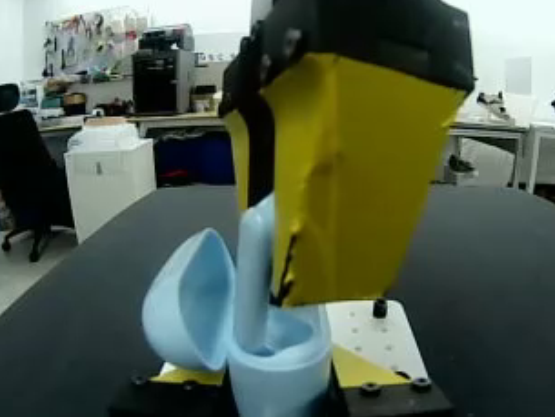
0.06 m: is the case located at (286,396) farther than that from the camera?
yes
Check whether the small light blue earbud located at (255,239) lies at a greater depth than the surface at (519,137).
no
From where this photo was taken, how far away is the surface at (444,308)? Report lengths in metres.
Roughly 0.3 m from the viewpoint.
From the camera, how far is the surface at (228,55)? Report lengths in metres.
It's about 2.9 m away.
